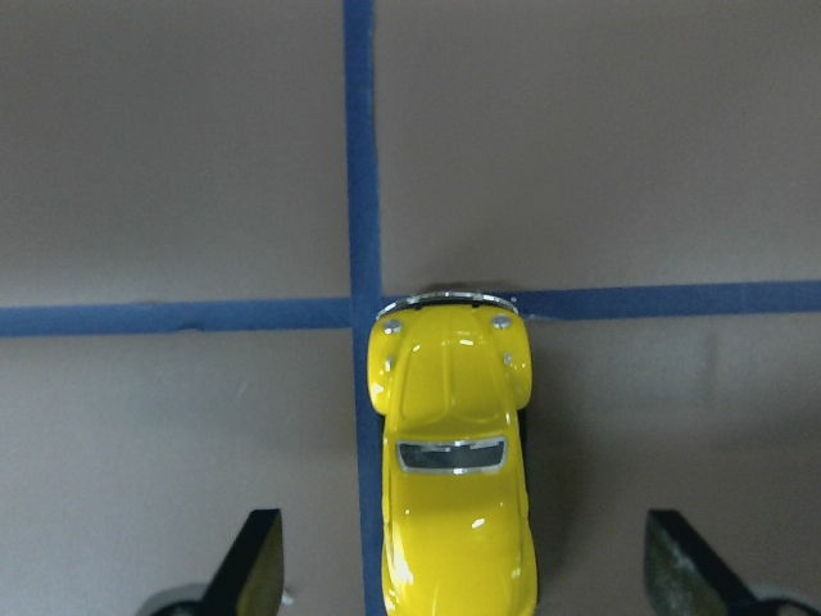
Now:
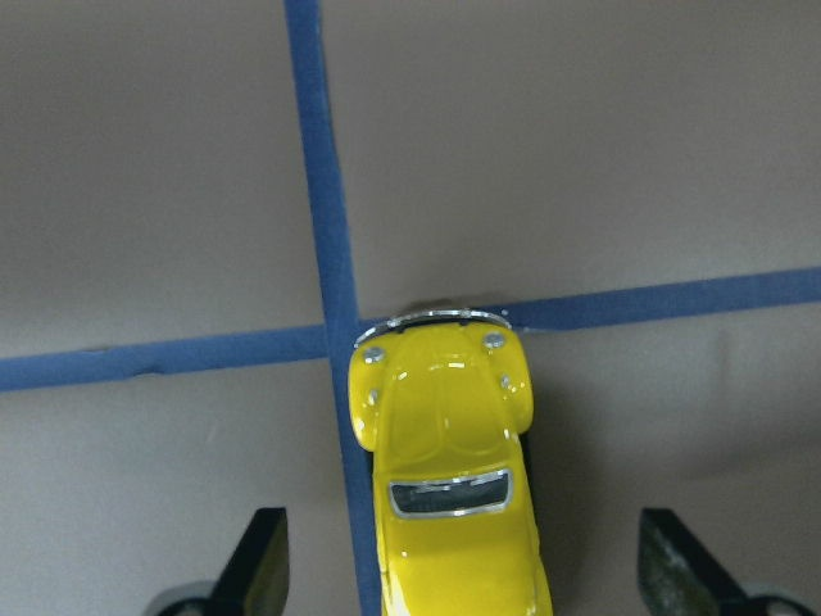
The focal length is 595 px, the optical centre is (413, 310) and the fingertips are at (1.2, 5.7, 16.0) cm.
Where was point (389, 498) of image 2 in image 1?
[396, 455]
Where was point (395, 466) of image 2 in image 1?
[404, 427]
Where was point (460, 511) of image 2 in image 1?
[458, 470]
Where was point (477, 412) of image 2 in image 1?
[481, 385]
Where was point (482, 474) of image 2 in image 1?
[481, 440]
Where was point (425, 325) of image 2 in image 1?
[440, 304]
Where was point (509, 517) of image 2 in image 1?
[502, 480]
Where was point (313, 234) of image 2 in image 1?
[348, 215]
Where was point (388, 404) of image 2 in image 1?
[401, 372]
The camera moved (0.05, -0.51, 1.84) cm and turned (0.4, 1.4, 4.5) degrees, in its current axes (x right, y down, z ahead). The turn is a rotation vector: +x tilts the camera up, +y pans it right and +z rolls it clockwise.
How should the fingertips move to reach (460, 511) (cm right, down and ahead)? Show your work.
Same point in image 1: (458, 470)
Lens distortion: small
Corrected for the turn = (458, 470) rotated by (-0.4, -1.4, -4.5) degrees = (456, 471)
Disparity in y = 471 - 511 = -40 px
Pixels from centre = 471 - 310 = 161 px
Depth = (focal length · move down - pixels from centre · move ahead) / disparity = (595 · (-0.51) - 161 · 1.84) / (-40) = (-303.45 - 296.24) / (-40) = -599.69 / (-40) = 15.0 cm
Right of the camera = (x - centre x) · depth / focal length = (460 - 413) · 15.0 / 595 = 1.2 cm
Down from the camera = (y - centre y) · depth / focal length = (511 - 310) · 15.0 / 595 = 5.1 cm
Offset = (right, down, depth) - fingertips = (1.2, 5.1, 15.0) - (1.2, 5.7, 16.0) = (0.0, -0.6, -1.0) cm
Is that point where the fingertips would close? yes
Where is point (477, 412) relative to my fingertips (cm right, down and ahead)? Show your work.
Same point in image 1: (481, 385)
Lens distortion: small
Corrected for the turn = (481, 385) rotated by (-0.4, -1.4, -4.5) degrees = (472, 384)
Disparity in y = 384 - 412 = -28 px
Pixels from centre = 384 - 310 = 74 px
Depth = (focal length · move down - pixels from centre · move ahead) / disparity = (595 · (-0.51) - 74 · 1.84) / (-28) = (-303.45 - 136.16) / (-28) = -439.61 / (-28) = 15.7 cm
Right of the camera = (x - centre x) · depth / focal length = (477 - 413) · 15.7 / 595 = 1.7 cm
Down from the camera = (y - centre y) · depth / focal length = (412 - 310) · 15.7 / 595 = 2.7 cm
Offset = (right, down, depth) - fingertips = (1.7, 2.7, 15.7) - (1.2, 5.7, 16.0) = (0.5, -3.0, -0.3) cm
Is that point where the fingertips would close? no
